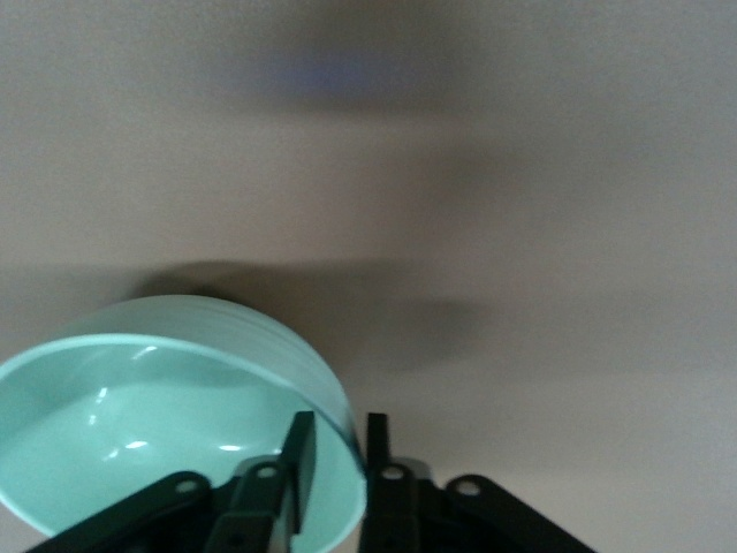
Prompt: Does point (476, 340) appear closer to the camera than point (362, 17) in this picture? Answer yes or no.
Response: no

Prompt: Depth to point (28, 312), please. (in cm)
Response: about 18.9 cm

Prompt: Which is nearest the camera out of point (22, 361) and point (709, 282)?
Response: point (22, 361)

